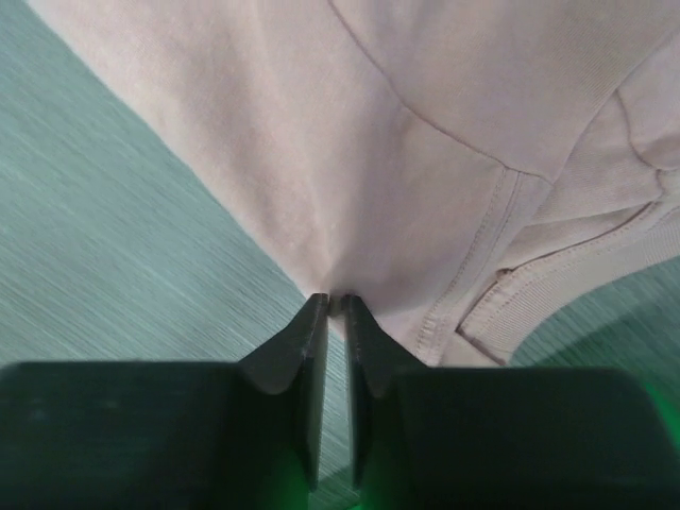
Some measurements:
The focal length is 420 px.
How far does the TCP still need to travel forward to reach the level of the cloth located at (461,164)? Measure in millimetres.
33
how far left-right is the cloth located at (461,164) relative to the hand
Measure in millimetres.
44 right
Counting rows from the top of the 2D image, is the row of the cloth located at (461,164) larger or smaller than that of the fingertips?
smaller
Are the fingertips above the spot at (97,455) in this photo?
yes
